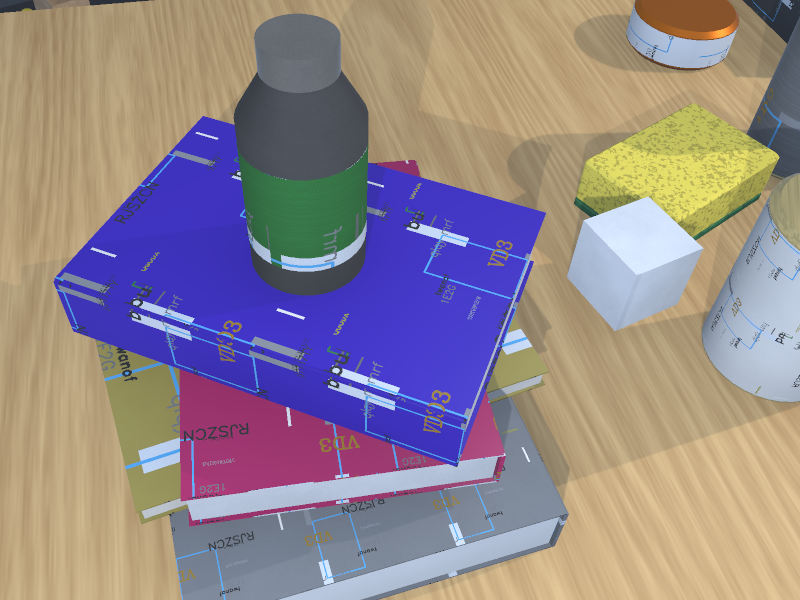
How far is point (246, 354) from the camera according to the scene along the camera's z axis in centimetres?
33.3

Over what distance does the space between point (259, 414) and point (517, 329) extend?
5.61 inches

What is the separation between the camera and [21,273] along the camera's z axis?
48.7 centimetres

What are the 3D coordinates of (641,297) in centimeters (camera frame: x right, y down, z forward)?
(13.8, -0.1, 46.5)

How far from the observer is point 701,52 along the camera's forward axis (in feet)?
2.133

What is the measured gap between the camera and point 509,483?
37.2cm

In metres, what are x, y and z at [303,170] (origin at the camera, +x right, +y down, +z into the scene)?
(-0.035, -0.047, 0.296)

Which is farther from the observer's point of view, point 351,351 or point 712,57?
point 712,57

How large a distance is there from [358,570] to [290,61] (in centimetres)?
20.6

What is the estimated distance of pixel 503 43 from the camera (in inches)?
26.79

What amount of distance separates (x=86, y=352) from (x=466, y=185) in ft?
0.877

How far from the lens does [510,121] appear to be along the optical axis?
610 mm

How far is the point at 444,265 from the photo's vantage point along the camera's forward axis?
1.193 feet

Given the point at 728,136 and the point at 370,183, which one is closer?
the point at 370,183

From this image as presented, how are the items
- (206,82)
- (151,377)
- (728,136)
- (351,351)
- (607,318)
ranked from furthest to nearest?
(206,82), (728,136), (607,318), (151,377), (351,351)

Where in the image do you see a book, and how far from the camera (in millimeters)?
(328, 347), 330 millimeters

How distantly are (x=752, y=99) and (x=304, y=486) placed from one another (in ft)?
1.649

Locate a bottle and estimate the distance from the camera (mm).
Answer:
[303, 158], 292 mm

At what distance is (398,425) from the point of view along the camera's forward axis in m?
0.330
